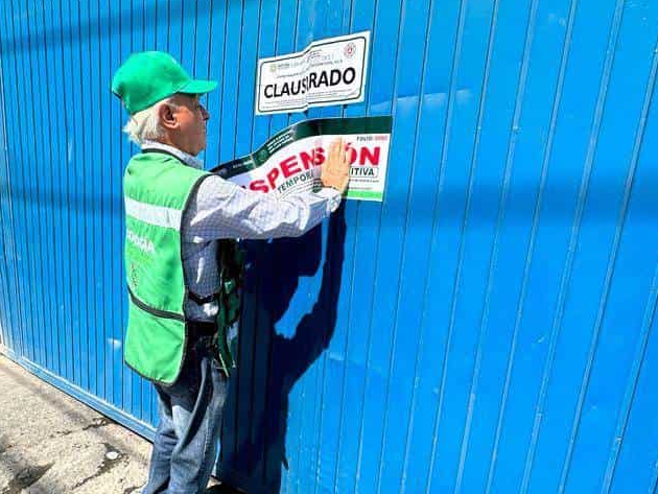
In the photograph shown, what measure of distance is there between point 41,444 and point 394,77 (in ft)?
9.30

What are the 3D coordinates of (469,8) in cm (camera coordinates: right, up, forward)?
(42, 72, 165)

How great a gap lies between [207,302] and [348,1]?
1.20 metres

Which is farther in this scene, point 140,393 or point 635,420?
point 140,393

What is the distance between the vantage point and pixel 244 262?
224cm

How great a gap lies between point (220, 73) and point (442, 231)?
125 cm

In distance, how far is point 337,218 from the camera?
2002 millimetres

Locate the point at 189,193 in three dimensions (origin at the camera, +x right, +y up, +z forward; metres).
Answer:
(-0.44, 0.16, 1.52)

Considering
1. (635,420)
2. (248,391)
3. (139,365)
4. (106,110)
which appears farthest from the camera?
(106,110)

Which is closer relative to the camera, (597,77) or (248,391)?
(597,77)

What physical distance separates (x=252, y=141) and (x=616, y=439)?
1.72m

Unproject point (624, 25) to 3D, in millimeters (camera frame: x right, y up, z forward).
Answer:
(763, 570, 1441)

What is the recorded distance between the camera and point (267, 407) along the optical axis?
229cm

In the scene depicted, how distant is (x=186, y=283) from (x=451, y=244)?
35.9 inches

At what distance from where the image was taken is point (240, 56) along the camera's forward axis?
219 cm

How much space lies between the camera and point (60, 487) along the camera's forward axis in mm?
2393

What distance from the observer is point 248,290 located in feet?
7.50

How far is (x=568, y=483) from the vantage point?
5.14 ft

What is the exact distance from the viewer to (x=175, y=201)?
154 cm

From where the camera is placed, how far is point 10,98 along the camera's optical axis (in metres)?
3.39

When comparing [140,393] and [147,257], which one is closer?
[147,257]

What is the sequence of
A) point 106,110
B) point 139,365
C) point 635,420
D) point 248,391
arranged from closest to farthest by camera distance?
point 635,420 → point 139,365 → point 248,391 → point 106,110

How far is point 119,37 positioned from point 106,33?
0.13m
